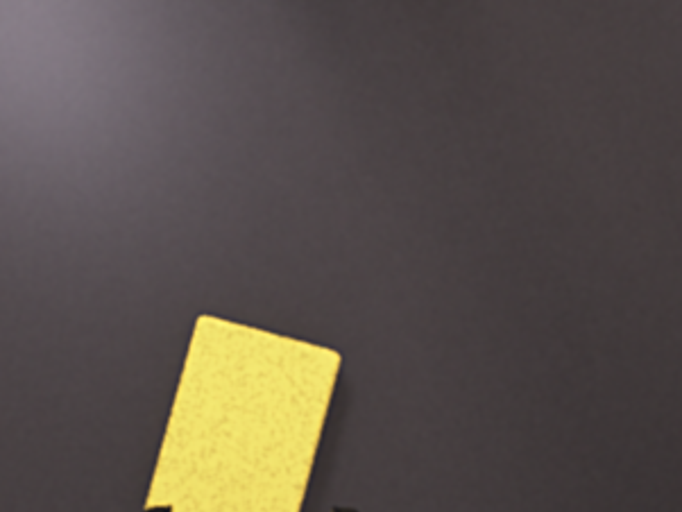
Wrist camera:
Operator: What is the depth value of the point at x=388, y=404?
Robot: 12.1 inches
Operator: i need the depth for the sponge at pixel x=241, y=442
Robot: 10.3 inches
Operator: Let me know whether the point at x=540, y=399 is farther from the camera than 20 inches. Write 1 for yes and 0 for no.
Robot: 0
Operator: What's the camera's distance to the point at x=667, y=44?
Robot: 14.3 inches
